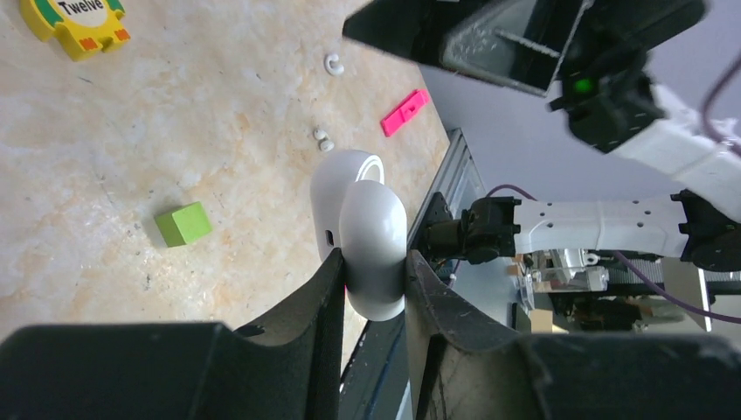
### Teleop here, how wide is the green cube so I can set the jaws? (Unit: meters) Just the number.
0.034

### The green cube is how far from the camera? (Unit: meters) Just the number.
0.274

